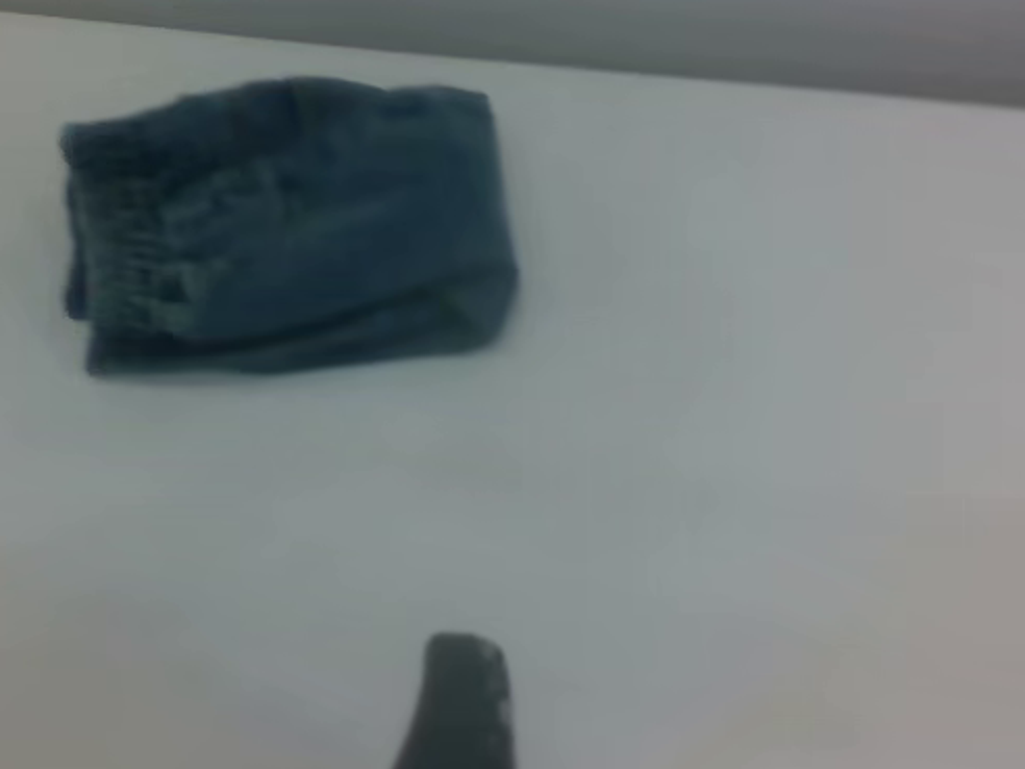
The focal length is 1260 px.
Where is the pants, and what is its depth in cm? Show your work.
Pixel: (292, 221)
Edge pixels: (71, 249), (504, 200)
Size in the image = √((504 − 71)² + (249 − 200)²) = 436 px
Physical size ≈ 25.9 cm
Depth = focal length × physical size / size in the image = 1260 × 25.9 / 436 = 74.8 cm
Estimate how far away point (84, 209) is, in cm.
75.7
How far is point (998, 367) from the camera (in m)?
0.649
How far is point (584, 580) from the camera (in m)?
0.609
